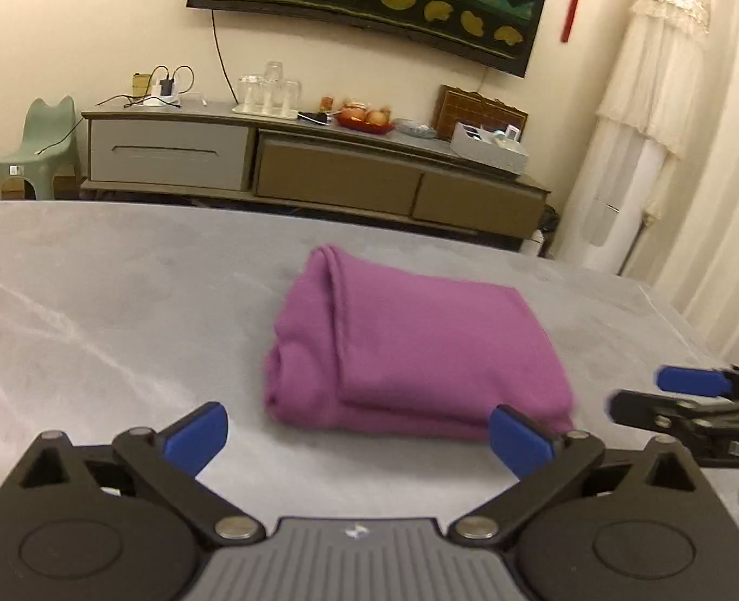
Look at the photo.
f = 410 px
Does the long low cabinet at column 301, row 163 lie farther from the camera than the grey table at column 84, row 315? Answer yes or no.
Yes.
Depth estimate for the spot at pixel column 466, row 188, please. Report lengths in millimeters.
1363 millimeters.
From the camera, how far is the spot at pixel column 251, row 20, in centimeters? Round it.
118 centimeters.
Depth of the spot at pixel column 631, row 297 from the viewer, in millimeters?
597 millimeters.
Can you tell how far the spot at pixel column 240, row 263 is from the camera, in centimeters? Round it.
40 centimeters.
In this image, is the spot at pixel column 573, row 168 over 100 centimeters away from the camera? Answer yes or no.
Yes.
